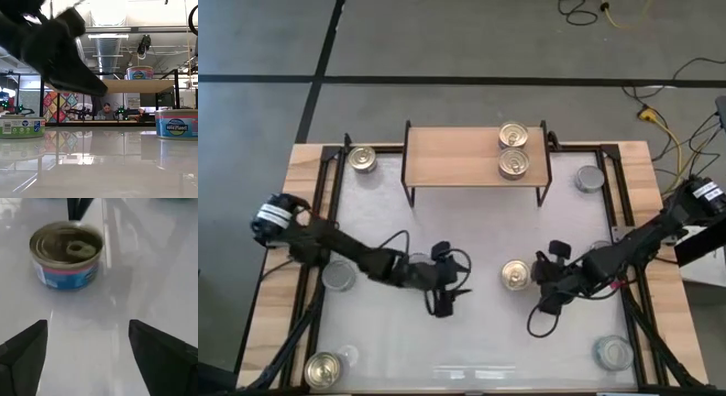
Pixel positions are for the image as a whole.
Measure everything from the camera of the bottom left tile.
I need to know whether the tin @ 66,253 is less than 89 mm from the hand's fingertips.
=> Nope
